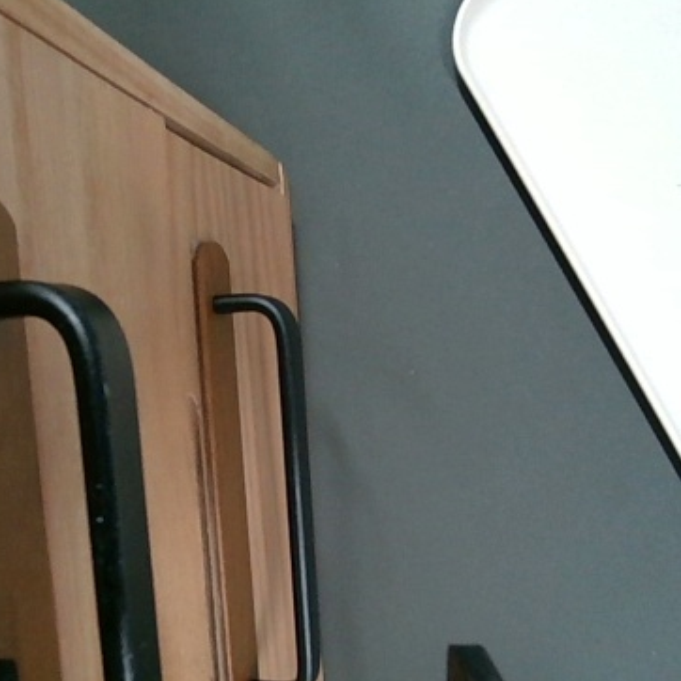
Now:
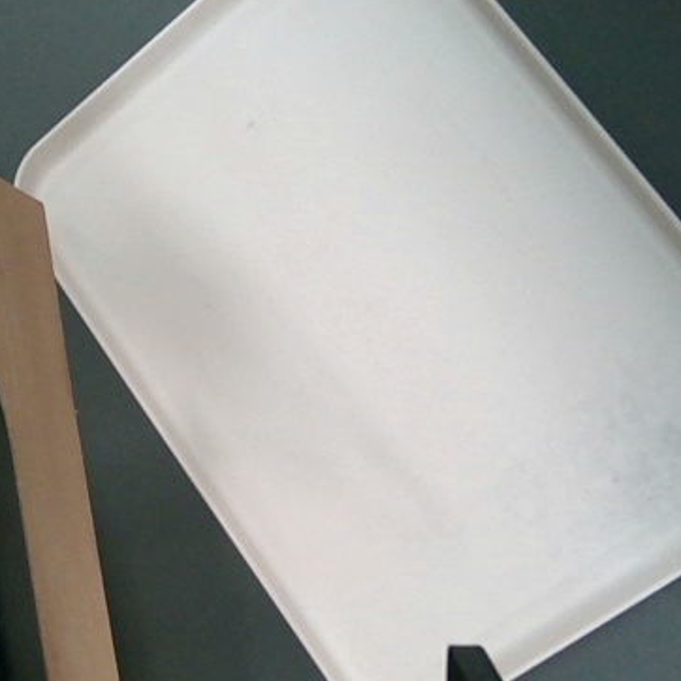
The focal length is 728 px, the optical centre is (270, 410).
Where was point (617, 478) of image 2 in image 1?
out of view
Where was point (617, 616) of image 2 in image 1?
out of view
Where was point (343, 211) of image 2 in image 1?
out of view
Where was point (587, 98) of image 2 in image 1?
out of view
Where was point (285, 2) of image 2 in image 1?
out of view
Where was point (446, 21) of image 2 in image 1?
out of view
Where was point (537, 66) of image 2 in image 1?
out of view
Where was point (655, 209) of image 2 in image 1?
out of view
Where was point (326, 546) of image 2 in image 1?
out of view
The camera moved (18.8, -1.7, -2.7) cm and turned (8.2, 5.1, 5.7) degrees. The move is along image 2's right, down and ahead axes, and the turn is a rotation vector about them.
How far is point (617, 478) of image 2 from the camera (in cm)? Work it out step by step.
Match in image 1: out of view, so can't triangulate
Depth ≈ 35.2 cm
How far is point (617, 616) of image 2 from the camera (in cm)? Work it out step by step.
Match in image 1: out of view, so can't triangulate
Depth ≈ 35.3 cm
